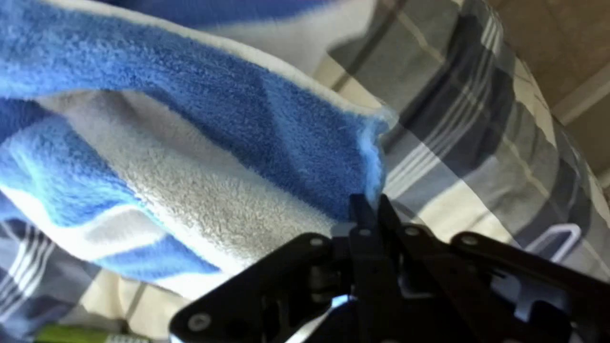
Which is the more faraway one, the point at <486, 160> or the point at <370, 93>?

The point at <486, 160>

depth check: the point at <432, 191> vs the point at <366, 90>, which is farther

The point at <432, 191>

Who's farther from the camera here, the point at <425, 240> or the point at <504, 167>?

The point at <504, 167>

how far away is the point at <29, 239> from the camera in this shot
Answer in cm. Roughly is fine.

About 38 centimeters

